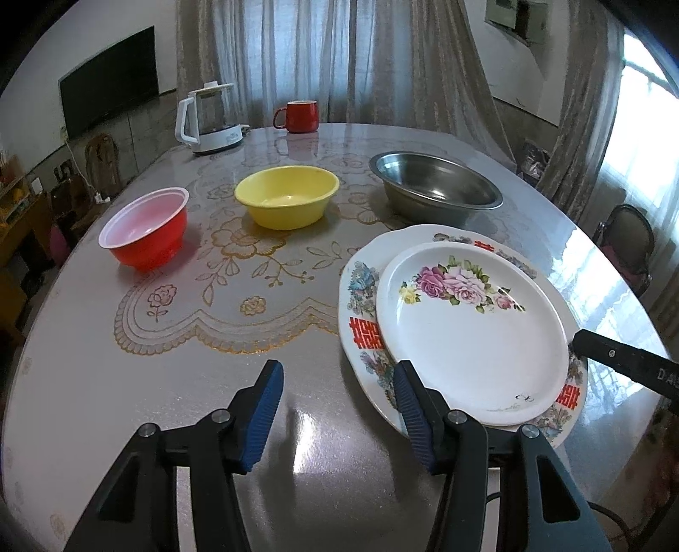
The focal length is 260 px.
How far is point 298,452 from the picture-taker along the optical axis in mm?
133

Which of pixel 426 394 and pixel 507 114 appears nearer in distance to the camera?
pixel 426 394

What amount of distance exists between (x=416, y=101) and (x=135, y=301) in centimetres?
190.3

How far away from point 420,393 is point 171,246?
26.4 centimetres

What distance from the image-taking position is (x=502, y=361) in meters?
0.16

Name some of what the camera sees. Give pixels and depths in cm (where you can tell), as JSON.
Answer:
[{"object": "chair", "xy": [628, 246]}, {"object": "yellow bowl", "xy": [288, 195], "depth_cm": 32.0}, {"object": "red mug", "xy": [299, 114], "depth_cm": 55.0}, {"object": "round table", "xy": [169, 381], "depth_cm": 15.4}, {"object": "red bowl", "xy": [144, 229]}, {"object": "steel bowl", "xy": [437, 190], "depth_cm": 34.4}]

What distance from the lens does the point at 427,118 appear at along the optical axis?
1407 millimetres

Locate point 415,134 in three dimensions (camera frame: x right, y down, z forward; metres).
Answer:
(0.235, -0.491, 0.659)

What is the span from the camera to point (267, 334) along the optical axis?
18.8 centimetres

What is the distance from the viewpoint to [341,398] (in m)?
0.16

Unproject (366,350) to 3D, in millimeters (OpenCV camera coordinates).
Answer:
(15, 29, 135)

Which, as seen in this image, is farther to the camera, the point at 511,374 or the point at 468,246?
the point at 468,246

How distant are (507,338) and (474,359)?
39 mm

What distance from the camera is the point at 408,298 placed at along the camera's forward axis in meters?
0.19

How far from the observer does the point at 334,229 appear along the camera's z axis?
0.28m

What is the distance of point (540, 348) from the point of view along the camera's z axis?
0.504 feet

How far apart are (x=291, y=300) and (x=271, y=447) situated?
117 millimetres

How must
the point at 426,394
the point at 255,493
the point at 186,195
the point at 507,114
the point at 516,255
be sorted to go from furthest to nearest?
the point at 507,114, the point at 186,195, the point at 516,255, the point at 255,493, the point at 426,394
